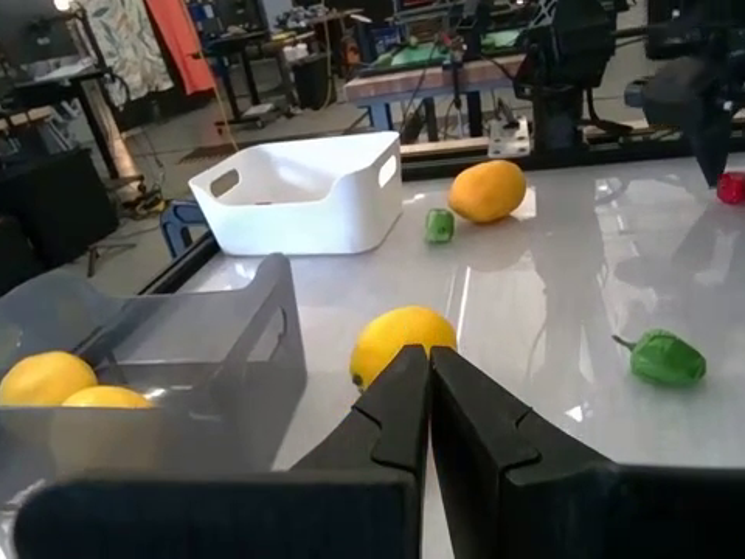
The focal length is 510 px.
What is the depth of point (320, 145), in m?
0.57
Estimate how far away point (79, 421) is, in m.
0.21
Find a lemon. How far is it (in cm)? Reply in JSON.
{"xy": [410, 325], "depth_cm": 28.0}
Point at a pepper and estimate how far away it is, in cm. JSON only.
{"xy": [666, 359], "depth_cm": 26.1}
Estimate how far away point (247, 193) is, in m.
0.58
